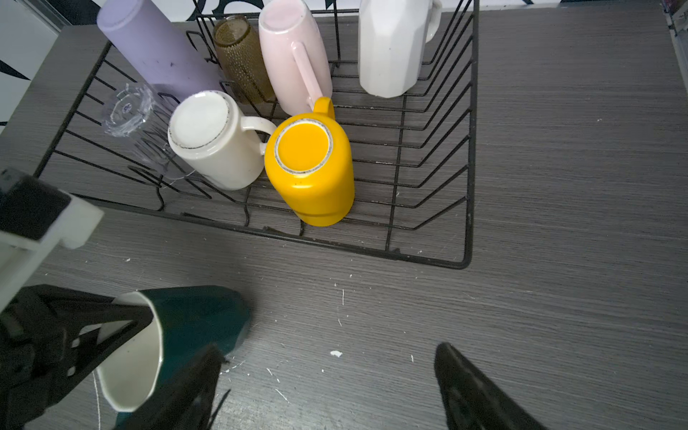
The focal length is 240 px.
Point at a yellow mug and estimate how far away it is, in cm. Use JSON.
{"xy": [313, 178], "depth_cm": 20.0}
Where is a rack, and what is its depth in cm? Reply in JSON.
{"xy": [470, 149], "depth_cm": 19.1}
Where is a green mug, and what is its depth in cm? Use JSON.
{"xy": [201, 316], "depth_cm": 22.5}
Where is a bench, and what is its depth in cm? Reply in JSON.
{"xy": [558, 316], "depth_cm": 24.7}
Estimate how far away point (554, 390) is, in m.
0.23
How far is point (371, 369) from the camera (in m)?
0.26
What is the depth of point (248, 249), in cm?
32.3
